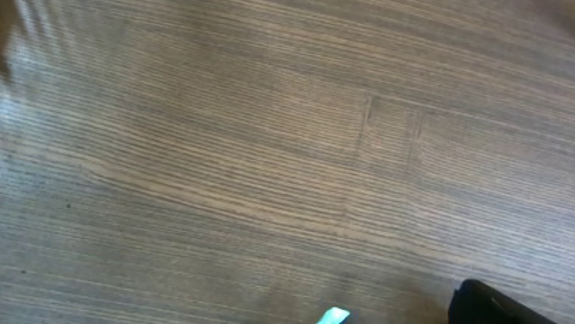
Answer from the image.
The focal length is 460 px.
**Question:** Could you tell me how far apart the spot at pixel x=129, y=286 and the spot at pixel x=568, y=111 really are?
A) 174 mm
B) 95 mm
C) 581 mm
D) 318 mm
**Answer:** D

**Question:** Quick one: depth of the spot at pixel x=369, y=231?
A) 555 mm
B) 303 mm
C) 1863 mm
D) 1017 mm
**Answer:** B

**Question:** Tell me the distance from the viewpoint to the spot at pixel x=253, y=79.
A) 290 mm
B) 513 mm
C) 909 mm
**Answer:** A

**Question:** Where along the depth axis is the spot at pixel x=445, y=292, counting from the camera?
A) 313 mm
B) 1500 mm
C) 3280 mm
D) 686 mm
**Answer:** A

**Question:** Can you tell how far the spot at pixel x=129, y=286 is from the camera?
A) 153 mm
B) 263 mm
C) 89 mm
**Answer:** B

